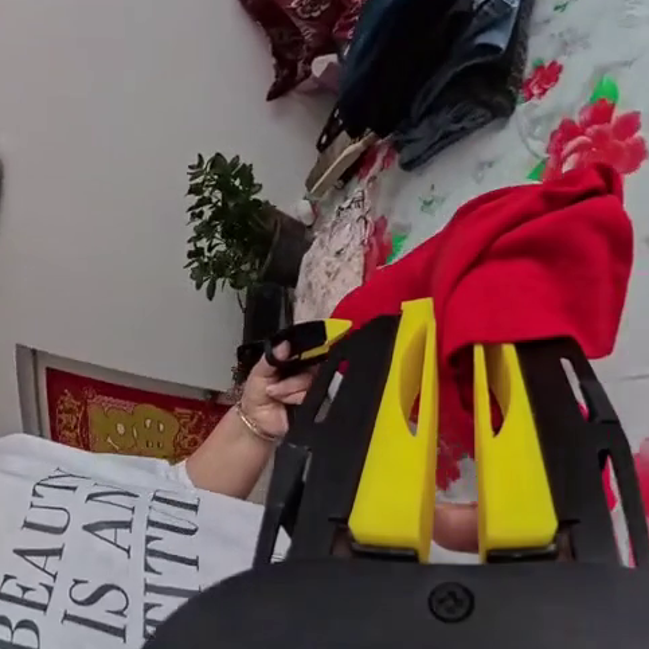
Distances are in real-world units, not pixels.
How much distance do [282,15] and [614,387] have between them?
147.4 cm

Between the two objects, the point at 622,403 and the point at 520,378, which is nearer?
the point at 520,378

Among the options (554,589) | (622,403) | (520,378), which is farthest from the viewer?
(622,403)

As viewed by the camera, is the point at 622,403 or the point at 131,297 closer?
the point at 622,403

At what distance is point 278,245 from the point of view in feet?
3.554

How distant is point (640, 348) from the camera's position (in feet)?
0.698

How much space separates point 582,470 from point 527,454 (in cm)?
1.2

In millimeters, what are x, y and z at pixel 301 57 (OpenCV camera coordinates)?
(-140, -944, 1173)

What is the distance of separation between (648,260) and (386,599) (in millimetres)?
319

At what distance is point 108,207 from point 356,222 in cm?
107.3

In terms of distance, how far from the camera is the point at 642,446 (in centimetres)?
19.2

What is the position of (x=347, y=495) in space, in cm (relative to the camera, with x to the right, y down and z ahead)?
(0.3, 3.2, 6.8)

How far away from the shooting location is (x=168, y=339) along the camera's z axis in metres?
1.604

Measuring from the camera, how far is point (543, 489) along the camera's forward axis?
57 mm

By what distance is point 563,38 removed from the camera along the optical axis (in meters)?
0.356

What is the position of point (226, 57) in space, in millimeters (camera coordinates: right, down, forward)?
(-430, -969, 1211)

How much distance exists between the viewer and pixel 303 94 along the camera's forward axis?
1302 mm

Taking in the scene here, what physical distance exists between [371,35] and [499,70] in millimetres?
211

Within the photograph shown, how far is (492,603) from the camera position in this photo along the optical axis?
41 millimetres

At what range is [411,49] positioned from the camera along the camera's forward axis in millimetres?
458

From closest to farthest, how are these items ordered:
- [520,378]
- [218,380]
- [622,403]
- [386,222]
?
[520,378] → [622,403] → [386,222] → [218,380]

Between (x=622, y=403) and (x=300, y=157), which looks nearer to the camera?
(x=622, y=403)

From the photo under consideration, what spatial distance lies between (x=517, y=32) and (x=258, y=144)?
113.0 cm
